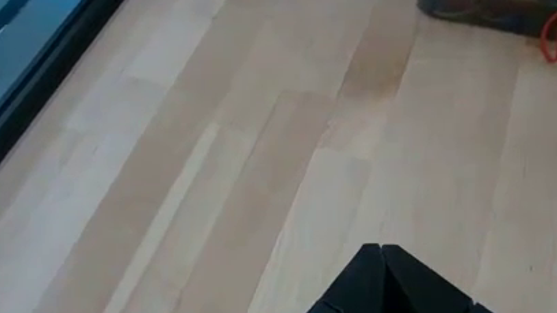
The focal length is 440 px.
[INFO] the point at [144, 142] or the point at [297, 246] farther away: point at [144, 142]
[INFO] the point at [114, 3] depth beyond the point at [25, 283] (centimetres): 13.3
[INFO] distance camera to the point at [372, 223] (centimetres): 31.3
[INFO] nearer item, the point at [88, 287] vs the point at [348, 306]: point at [348, 306]
